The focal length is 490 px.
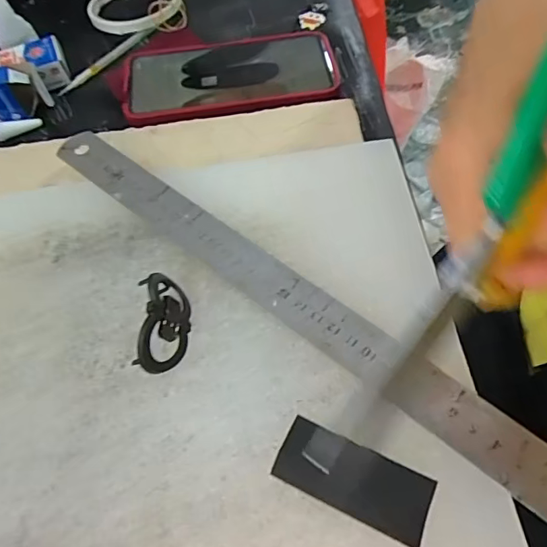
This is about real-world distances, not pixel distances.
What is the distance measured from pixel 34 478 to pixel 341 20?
0.422 meters

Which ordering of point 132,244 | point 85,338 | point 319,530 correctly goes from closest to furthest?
point 319,530, point 85,338, point 132,244

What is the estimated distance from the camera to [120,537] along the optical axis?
190 mm

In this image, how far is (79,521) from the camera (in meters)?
0.194

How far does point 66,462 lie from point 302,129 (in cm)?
24.2

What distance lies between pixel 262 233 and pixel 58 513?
157 mm

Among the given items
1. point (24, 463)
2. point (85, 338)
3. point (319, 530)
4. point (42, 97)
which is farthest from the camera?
point (42, 97)

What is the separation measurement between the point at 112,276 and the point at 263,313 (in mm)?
83

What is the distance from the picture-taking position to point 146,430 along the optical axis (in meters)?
0.211

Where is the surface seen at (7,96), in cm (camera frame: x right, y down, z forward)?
(-20.5, -13.6, 37.5)

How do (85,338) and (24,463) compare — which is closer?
(24,463)

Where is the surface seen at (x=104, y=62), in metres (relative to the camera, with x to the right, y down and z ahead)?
(-0.147, -0.183, 0.424)

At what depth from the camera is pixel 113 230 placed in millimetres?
271

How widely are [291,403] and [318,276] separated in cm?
6.5

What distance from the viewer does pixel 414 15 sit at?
1.812 metres

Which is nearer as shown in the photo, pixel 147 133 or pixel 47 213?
pixel 47 213

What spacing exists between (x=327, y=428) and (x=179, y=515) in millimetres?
68

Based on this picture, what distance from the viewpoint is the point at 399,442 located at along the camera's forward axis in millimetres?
198

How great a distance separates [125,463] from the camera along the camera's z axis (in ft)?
0.671

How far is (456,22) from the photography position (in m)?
1.790

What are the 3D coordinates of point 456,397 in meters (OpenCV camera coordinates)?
(0.077, 0.052, 0.204)

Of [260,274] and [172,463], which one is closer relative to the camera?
[172,463]

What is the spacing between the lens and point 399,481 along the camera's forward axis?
0.191 meters
